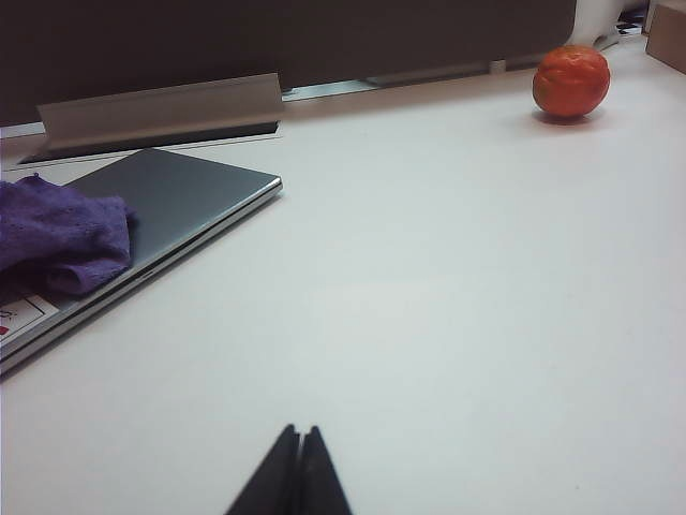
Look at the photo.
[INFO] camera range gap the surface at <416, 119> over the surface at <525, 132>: 0.08 meters
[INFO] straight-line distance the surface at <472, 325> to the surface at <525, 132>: 0.33 meters
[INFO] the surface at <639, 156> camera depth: 0.47 meters
